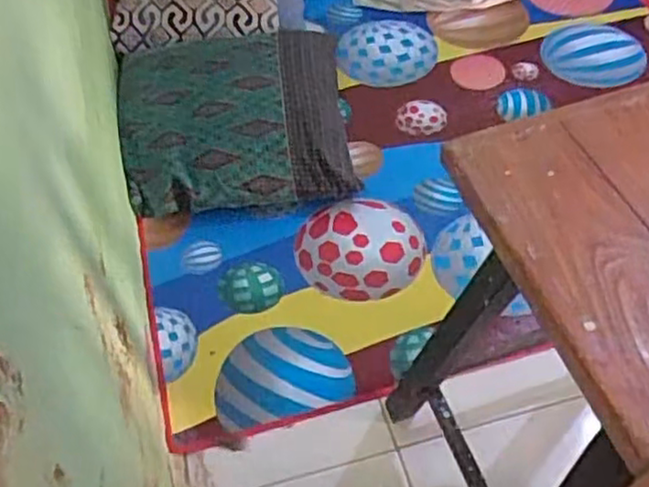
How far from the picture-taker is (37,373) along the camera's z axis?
20.00 inches

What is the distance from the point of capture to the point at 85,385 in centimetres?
64.3

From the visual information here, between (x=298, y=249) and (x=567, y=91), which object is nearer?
(x=298, y=249)

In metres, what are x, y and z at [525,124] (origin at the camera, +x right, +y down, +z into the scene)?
(0.176, -0.104, 0.615)

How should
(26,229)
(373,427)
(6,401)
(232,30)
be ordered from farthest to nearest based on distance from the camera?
1. (232,30)
2. (373,427)
3. (26,229)
4. (6,401)

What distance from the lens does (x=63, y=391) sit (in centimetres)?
57.2

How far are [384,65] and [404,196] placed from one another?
0.368 m

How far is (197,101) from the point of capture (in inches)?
49.12

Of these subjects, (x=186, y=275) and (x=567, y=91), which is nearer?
(x=186, y=275)

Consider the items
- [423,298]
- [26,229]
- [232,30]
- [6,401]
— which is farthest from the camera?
[232,30]

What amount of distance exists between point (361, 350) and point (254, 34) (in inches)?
27.80

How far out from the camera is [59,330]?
0.598 metres

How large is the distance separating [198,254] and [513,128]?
71.2 cm

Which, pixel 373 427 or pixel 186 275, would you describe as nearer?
pixel 373 427

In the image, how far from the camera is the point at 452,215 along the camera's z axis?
1224mm

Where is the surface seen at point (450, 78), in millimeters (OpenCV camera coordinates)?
(260, -341, 1433)

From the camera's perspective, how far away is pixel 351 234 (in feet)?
4.021

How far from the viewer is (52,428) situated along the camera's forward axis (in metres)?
0.520

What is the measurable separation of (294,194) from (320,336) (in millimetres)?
269

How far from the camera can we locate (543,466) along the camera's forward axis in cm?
98.2

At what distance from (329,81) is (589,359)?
3.392 ft

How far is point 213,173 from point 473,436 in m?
0.597

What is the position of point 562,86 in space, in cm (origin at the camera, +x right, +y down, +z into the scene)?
(49.3, -32.6, 145.9)
